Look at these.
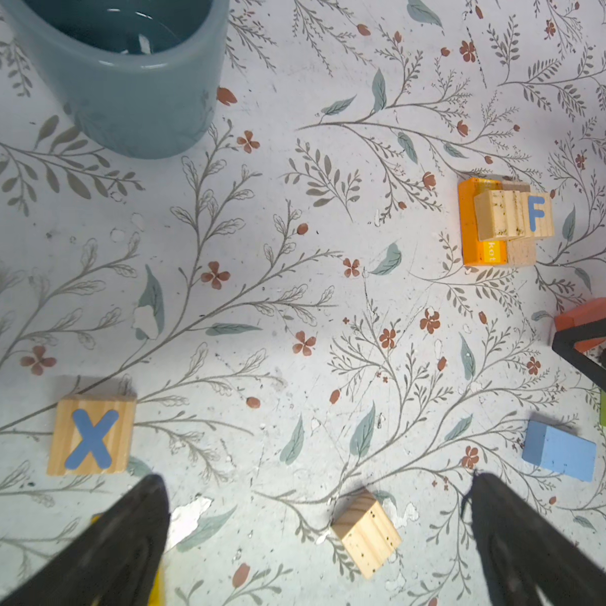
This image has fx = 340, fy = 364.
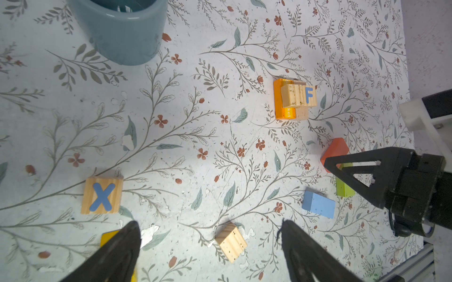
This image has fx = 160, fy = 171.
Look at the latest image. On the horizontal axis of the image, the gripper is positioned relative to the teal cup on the right.
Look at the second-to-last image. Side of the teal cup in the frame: left.
